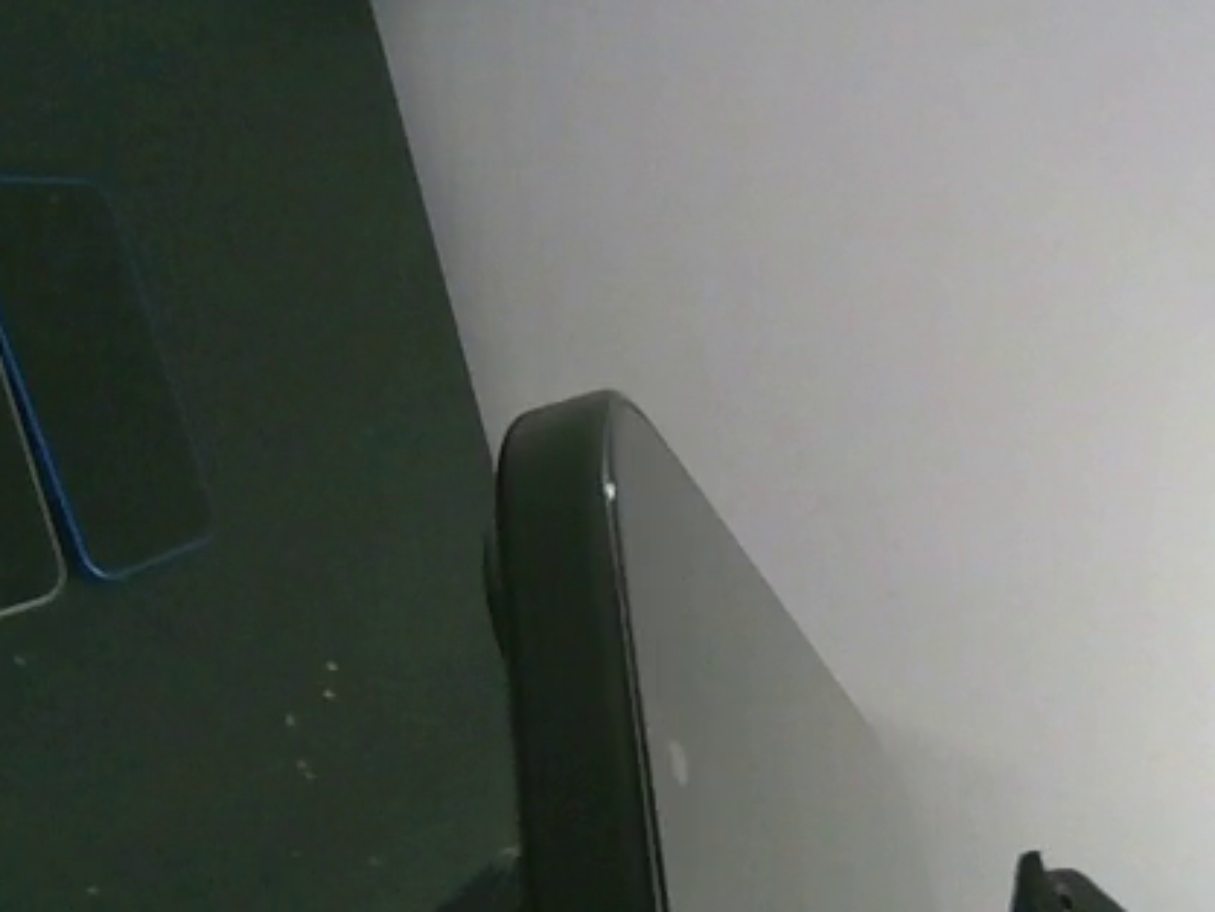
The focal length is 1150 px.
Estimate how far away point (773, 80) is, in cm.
72.3
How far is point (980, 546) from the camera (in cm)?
75.6
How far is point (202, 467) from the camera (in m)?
0.48
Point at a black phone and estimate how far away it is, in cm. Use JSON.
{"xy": [50, 254], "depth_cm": 42.2}
